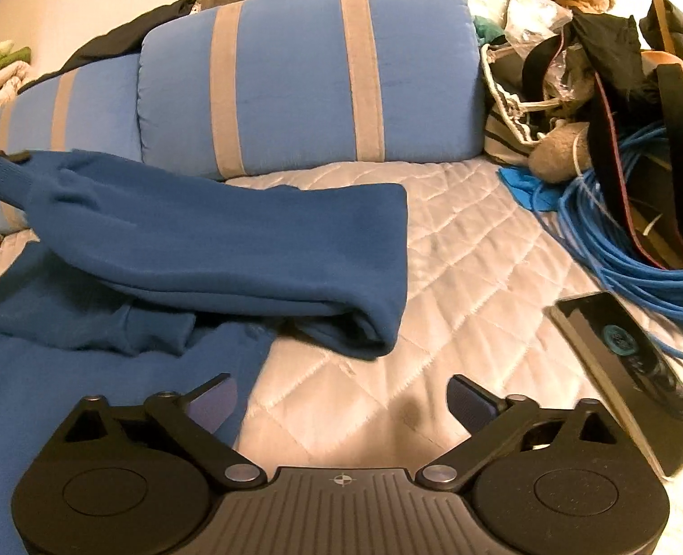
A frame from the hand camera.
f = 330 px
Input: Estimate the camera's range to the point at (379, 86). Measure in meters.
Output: Roughly 0.441 meters
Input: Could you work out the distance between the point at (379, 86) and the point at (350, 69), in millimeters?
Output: Roughly 49 millimeters
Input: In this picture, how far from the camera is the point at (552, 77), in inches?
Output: Roughly 13.5 inches
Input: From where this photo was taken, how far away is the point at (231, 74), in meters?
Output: Roughly 0.443 meters
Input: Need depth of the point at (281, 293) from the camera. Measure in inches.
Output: Roughly 6.3 inches
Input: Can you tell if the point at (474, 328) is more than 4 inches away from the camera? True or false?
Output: True
